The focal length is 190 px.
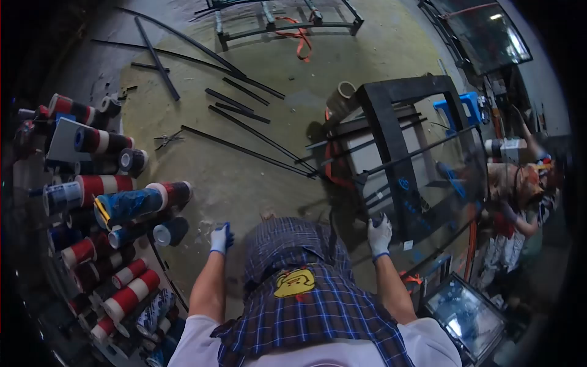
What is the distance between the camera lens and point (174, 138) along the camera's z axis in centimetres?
121.7

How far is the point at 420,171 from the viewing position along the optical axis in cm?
113.2

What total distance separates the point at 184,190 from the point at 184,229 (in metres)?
0.318

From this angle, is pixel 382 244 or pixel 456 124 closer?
pixel 382 244

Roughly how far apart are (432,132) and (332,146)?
113.7cm

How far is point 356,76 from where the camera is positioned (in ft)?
4.418

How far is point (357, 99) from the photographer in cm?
72.0

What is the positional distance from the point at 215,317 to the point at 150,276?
1.295 meters

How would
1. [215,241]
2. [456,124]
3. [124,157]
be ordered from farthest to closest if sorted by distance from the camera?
[124,157], [456,124], [215,241]

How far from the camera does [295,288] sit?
24.9 centimetres

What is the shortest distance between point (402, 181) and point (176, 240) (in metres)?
1.537

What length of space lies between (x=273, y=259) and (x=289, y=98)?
3.881 feet

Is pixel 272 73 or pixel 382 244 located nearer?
pixel 382 244

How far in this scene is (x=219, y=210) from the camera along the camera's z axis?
1.297m

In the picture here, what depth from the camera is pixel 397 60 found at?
1290 millimetres

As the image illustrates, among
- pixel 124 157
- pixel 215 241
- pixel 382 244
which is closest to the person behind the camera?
pixel 382 244

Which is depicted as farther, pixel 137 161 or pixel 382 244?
pixel 137 161

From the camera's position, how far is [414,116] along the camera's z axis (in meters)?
1.142

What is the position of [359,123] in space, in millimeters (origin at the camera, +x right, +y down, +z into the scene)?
(414, -393, 1014)

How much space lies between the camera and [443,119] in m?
1.417

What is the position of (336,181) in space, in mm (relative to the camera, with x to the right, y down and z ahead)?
(334, -60, 1320)

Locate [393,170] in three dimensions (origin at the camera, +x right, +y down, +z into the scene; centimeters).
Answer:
(42.0, -7.5, 67.8)

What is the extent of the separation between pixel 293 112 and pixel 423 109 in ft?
4.401
